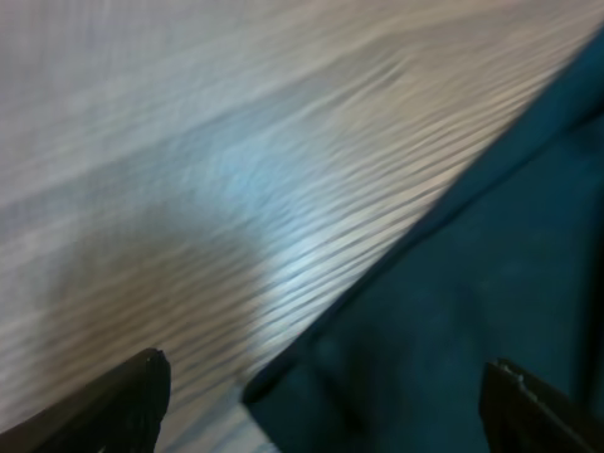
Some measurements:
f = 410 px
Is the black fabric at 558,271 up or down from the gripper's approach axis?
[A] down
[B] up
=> A
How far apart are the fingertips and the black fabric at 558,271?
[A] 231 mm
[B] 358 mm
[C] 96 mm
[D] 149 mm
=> D
